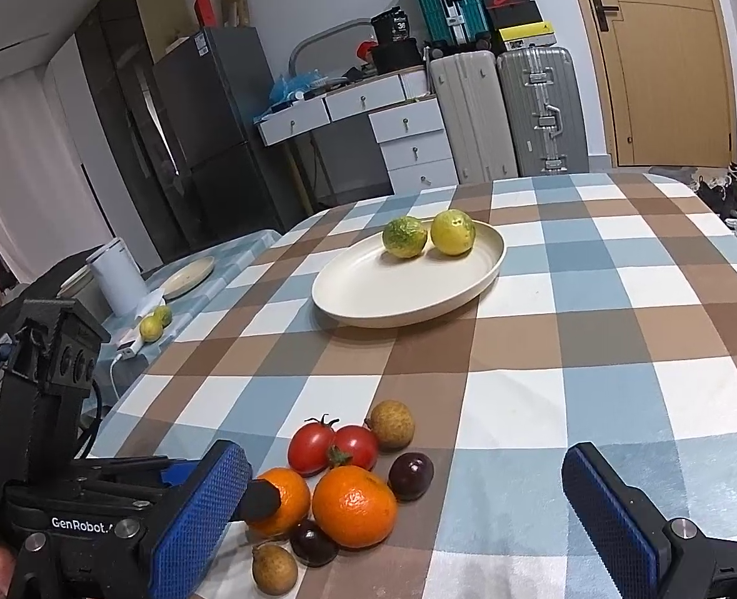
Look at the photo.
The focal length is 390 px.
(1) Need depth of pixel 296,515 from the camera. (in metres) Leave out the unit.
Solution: 0.175
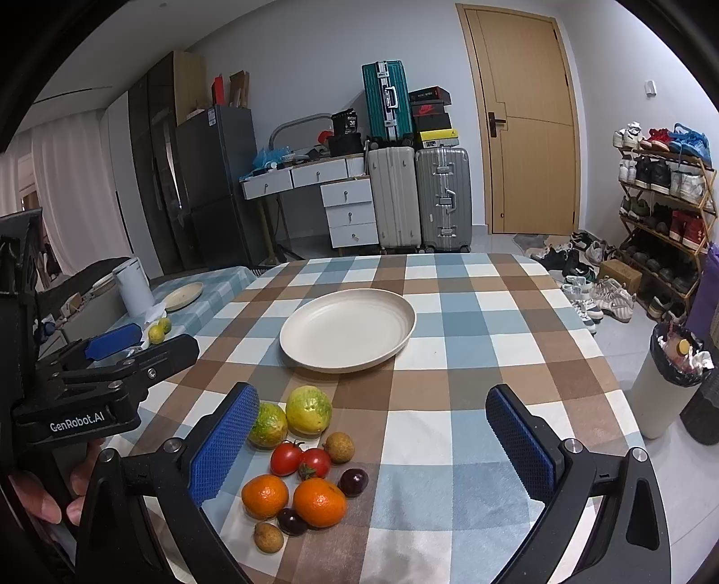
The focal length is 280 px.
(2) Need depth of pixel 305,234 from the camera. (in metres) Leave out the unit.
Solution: 2.290
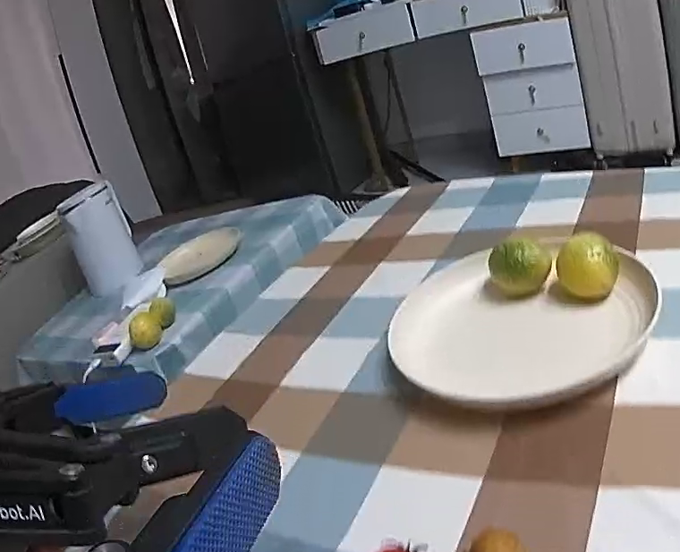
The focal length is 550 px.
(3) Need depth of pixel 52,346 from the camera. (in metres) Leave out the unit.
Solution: 1.015
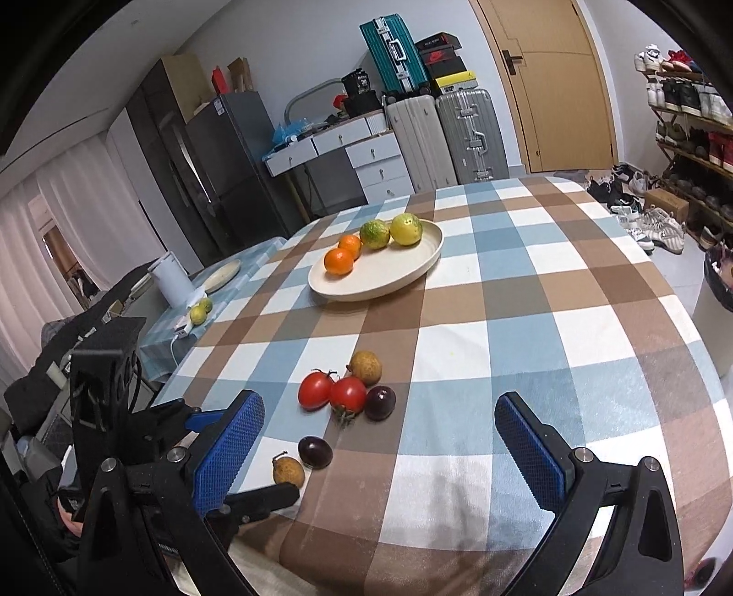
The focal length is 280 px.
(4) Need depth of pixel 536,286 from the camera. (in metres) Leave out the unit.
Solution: 0.253
